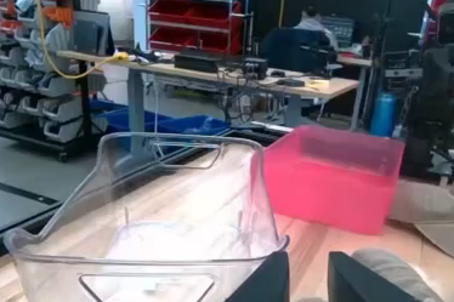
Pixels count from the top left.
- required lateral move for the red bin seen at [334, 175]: right
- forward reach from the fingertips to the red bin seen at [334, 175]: 375mm
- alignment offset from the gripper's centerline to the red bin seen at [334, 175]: 63mm to the right, then 78mm down
